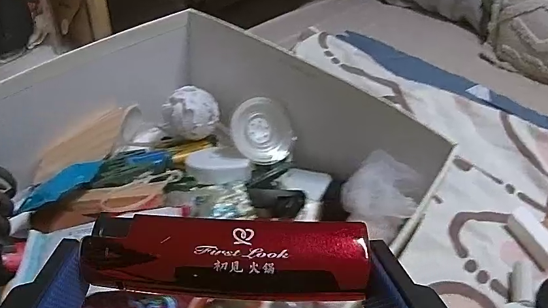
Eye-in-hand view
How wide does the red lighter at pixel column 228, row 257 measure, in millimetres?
21

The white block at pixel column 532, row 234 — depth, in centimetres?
27.3

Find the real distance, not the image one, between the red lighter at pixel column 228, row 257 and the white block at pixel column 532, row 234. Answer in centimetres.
32.4

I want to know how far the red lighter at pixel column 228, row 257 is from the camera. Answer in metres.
0.102

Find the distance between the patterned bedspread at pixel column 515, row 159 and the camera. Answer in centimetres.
35.7

